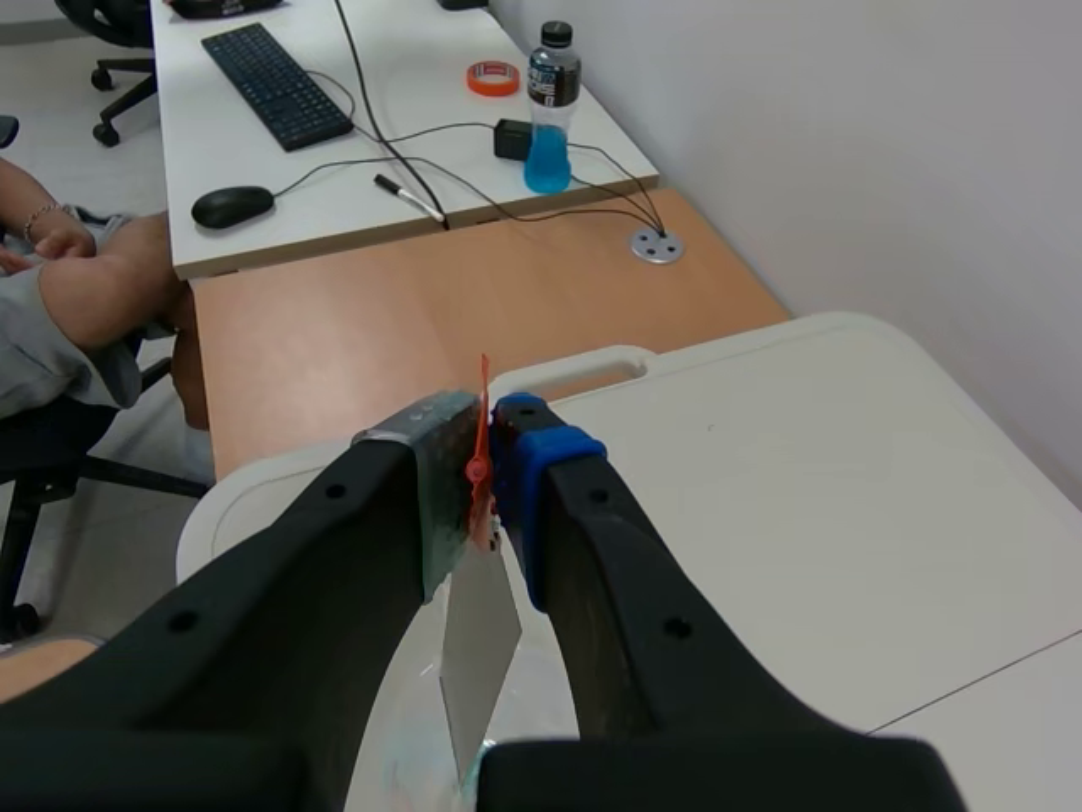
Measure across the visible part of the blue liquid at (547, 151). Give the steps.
Physical size ~ 9.2 cm
Edge pixels: (547, 126), (547, 193)
Size in pixels = 193 - 126 = 67 px
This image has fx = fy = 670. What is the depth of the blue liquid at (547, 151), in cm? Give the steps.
Distance = focal length * physical size / size in pixels = 670 * 9.2 / 67 = 92.0 cm
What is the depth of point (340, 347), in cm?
77.1
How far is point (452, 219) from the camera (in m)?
0.917
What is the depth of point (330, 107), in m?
1.031
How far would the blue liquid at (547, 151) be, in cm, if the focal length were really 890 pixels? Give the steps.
Distance = focal length * physical size / size in pixels = 890 * 9.2 / 67 = 122.2 cm
